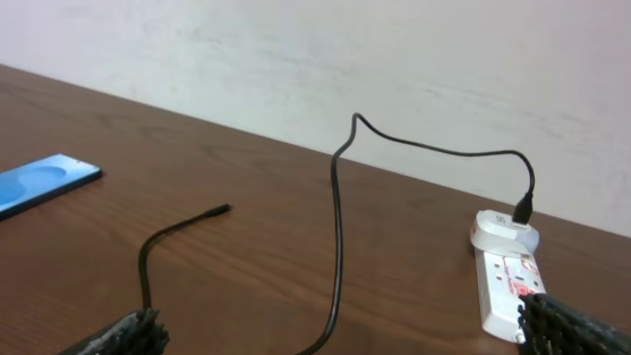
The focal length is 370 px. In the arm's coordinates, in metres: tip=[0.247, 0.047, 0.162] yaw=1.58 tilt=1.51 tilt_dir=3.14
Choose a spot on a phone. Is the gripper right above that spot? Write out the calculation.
Phone: at (14, 191)
Where the gripper would land: below the image
Gap right in the image ≈ -0.311 m
Gap up in the image ≈ 0.276 m
Image right, in the arm's axes = (cos(yaw), sin(yaw)) = (cos(1.58), sin(1.58)) = (-0.009, 1.000)
Image up, in the arm's axes = (-sin(yaw), cos(yaw)) = (-1.000, -0.009)
Move = gap right × image right + gap up × image up = -0.311 × (-0.009, 1.000) + 0.276 × (-1.000, -0.009) = (-0.273, -0.313) m
New position = tip + move = (0.247, 0.047) + (-0.273, -0.313) = (-0.026, -0.266) m
Distance to move = √((-0.273)² + (-0.313)²) = 0.415 m
Lined up (within 0.02 m)? 0.415 ≥ 0.02, so no
